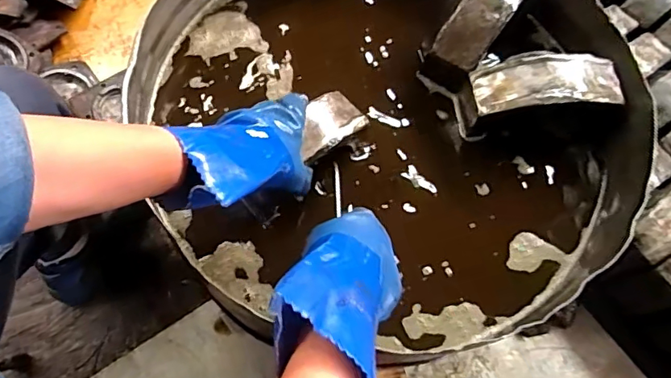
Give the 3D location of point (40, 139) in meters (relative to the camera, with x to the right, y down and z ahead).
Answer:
(-0.195, -0.032, 0.311)

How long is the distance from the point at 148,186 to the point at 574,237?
0.481m

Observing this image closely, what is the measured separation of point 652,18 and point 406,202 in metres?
0.650

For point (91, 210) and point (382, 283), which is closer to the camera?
point (91, 210)

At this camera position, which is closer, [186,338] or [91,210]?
[91,210]

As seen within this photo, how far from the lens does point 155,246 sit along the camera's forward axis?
82.9 centimetres

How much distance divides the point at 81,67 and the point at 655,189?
98.0 centimetres

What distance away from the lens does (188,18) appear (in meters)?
0.650

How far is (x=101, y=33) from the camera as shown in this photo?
0.990 m

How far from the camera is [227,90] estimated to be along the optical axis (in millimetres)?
647

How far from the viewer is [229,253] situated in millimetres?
570

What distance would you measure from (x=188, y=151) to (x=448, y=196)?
343 millimetres

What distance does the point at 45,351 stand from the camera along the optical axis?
30.42 inches

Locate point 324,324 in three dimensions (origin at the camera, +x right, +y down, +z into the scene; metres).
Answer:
(-0.009, 0.088, 0.339)

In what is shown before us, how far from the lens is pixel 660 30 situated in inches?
37.26

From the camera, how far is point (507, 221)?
0.618 m

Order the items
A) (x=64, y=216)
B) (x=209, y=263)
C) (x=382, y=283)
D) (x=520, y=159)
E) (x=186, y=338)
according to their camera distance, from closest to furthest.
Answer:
(x=64, y=216) < (x=382, y=283) < (x=209, y=263) < (x=520, y=159) < (x=186, y=338)

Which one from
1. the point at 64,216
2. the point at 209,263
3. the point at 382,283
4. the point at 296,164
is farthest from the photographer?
the point at 209,263

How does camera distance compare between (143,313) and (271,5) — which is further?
(143,313)

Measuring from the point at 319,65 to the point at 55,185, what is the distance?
16.31 inches

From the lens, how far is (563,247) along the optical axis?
0.614 m

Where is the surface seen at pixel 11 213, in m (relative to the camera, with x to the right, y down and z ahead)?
(-0.204, 0.016, 0.296)

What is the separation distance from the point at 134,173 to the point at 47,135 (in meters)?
0.066
